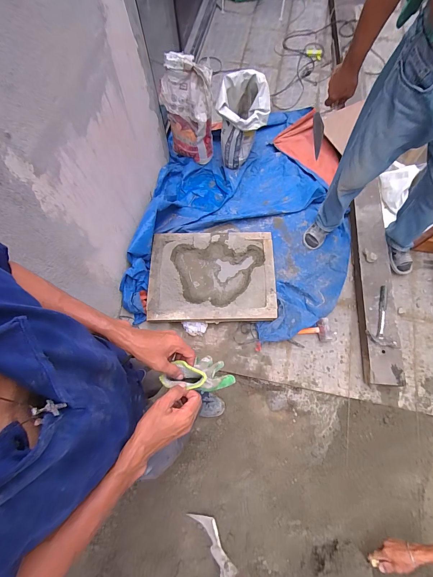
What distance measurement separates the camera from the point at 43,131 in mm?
744

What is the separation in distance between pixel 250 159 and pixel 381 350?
1.281 m

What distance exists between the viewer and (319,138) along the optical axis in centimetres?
104.9

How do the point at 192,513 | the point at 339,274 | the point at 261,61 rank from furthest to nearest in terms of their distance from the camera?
the point at 261,61 → the point at 339,274 → the point at 192,513

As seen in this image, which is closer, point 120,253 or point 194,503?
point 194,503

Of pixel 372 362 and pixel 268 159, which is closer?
pixel 372 362

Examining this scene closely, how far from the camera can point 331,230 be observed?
4.834ft

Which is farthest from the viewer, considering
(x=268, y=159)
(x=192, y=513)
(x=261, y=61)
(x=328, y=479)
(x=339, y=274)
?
(x=261, y=61)

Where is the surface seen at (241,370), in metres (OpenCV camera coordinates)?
(0.120, 0.401, 1.331)

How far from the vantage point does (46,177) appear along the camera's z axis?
794mm

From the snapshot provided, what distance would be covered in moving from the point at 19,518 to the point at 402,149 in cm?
128.2

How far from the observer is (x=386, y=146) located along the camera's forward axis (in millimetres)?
944

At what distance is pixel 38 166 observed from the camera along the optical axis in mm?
757

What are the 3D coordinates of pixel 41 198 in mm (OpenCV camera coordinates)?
(-506, -261, 789)

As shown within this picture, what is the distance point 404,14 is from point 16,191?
116.7cm

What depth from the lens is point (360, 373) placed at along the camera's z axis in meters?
1.286

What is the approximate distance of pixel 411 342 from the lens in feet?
4.366

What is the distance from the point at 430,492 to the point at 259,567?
0.765m

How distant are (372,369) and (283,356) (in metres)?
0.388

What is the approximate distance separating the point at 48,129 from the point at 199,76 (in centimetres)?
86.0

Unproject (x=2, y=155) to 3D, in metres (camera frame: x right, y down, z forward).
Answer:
(-0.514, -0.321, 0.657)

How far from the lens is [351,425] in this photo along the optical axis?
48.65 inches

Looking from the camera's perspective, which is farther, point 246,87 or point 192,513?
point 246,87
